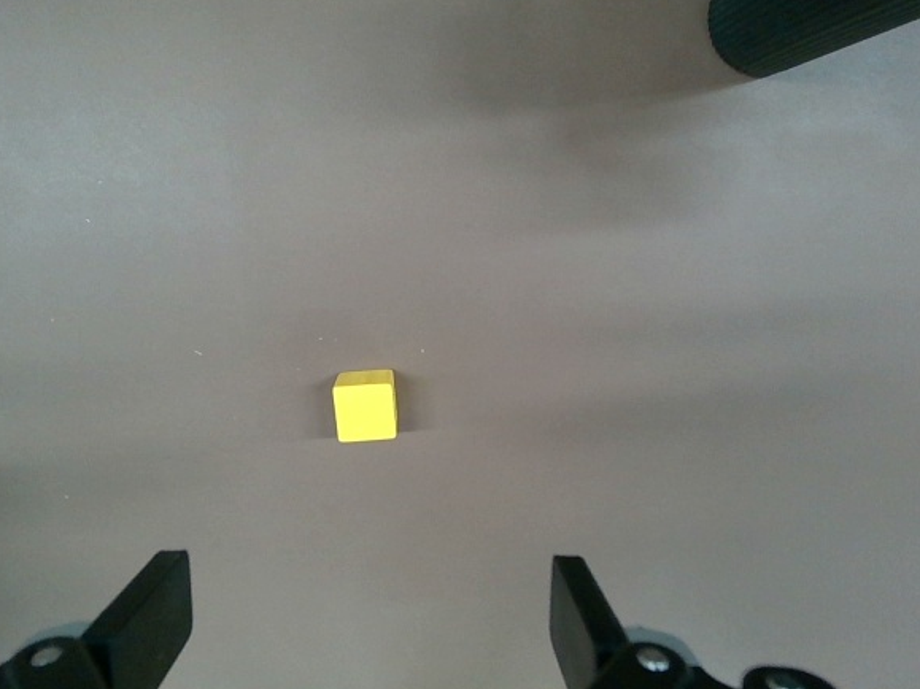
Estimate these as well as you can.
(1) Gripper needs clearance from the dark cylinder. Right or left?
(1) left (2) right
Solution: 1
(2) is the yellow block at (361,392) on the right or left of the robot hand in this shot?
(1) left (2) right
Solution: 1
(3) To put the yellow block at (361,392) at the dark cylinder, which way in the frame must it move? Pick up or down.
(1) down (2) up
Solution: 2
